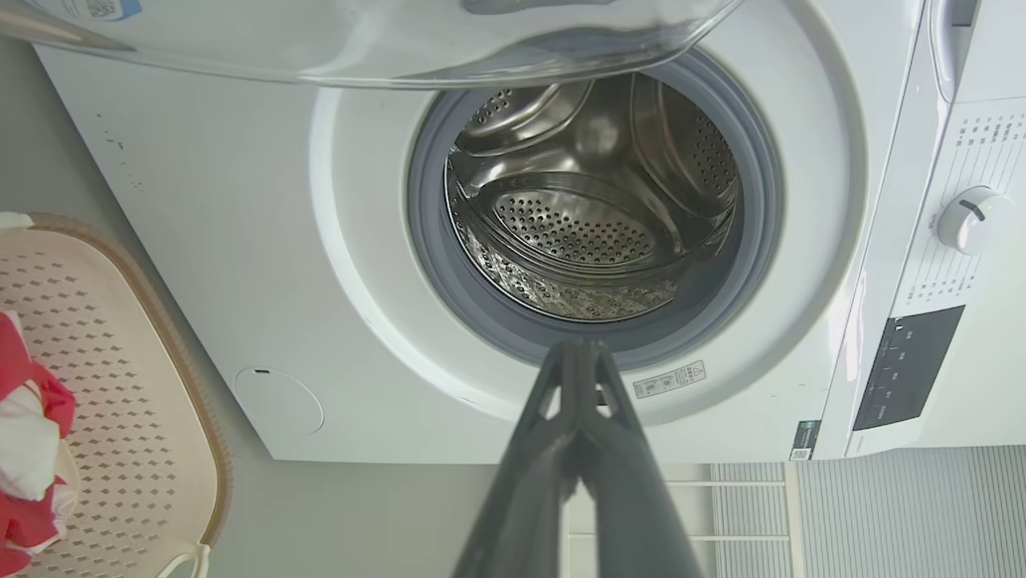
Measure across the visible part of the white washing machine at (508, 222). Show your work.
Physical span ≈ 81.6 cm
Edges: (131, 222), (1009, 222)
Span in the image = 1009 − 131 = 878 px
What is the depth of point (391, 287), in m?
0.506
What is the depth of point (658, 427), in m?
0.564
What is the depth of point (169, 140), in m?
0.421
